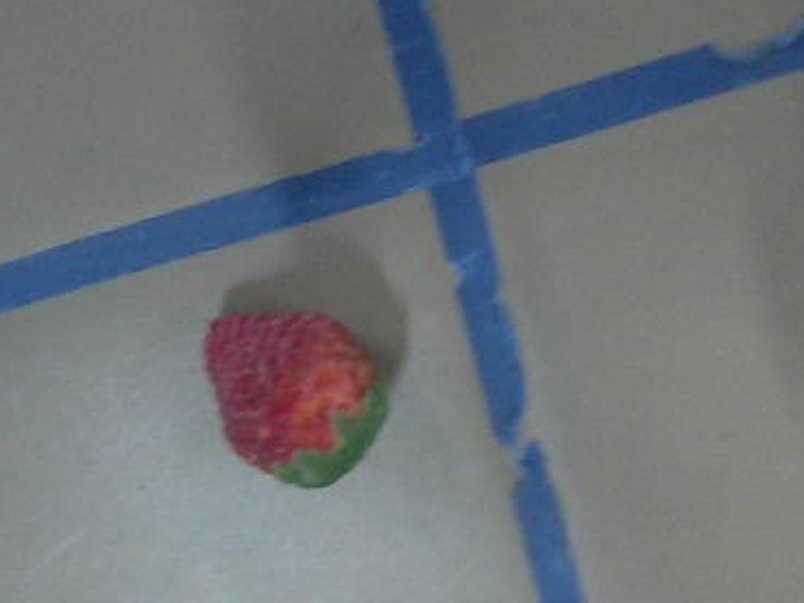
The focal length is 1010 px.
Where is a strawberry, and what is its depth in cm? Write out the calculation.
Location: (303, 403)
Opposite edges: (292, 314), (299, 484)
Size in the image = sqrt((299 - 292)^2 + (484 - 314)^2) = 170 px
Real size ≈ 3.4 cm
Distance from the camera = focal length * real size / size in the image = 1010 * 3.4 / 170 = 20.2 cm
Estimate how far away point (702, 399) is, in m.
0.206
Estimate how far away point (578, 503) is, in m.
0.213
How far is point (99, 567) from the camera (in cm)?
22.6
